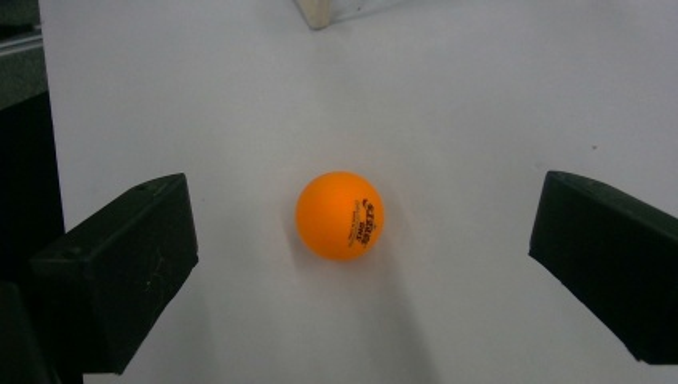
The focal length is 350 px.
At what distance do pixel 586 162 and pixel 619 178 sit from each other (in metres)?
0.019

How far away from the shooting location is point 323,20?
21.7 cm

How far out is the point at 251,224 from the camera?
0.178 m

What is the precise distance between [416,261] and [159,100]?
171 mm

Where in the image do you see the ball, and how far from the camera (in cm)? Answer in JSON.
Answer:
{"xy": [341, 215], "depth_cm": 14.3}

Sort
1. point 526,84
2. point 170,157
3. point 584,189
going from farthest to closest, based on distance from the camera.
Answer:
point 526,84 > point 170,157 > point 584,189

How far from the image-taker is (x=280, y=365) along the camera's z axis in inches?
6.12

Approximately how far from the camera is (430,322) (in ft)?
0.537

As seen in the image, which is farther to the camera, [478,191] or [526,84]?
[526,84]

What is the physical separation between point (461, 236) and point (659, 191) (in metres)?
0.116

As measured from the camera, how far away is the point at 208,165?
0.188m

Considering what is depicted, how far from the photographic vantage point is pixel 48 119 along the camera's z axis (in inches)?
12.50

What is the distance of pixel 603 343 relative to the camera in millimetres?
162

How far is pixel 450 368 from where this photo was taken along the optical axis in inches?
6.17

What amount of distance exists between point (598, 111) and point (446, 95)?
0.301 feet

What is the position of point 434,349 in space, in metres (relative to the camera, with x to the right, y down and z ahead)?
(0.044, 0.073, 0.159)

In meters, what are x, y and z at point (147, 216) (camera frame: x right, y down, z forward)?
(-0.038, 0.005, 0.069)

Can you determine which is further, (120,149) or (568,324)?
(120,149)
